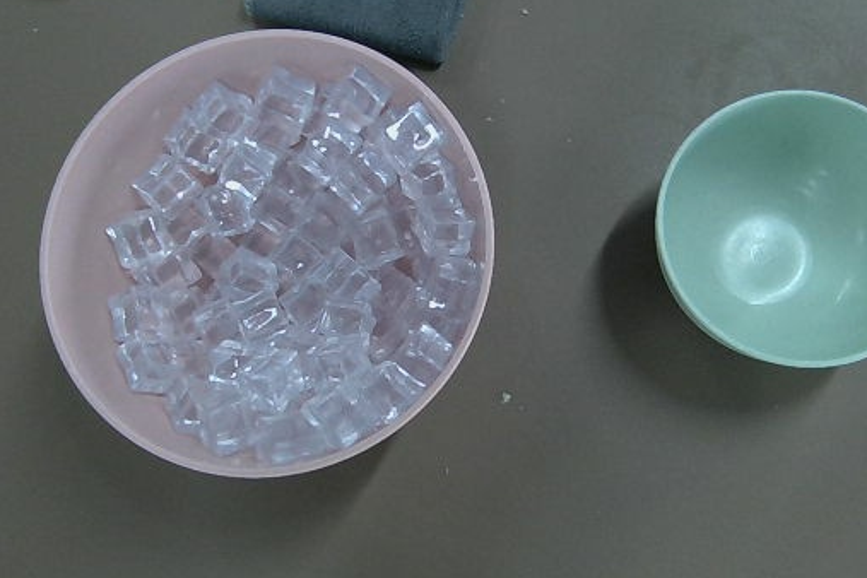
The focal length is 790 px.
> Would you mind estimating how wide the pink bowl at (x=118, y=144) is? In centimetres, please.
19.6 cm
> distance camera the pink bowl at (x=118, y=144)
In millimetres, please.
364 mm
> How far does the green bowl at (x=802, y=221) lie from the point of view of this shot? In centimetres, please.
41.3 cm
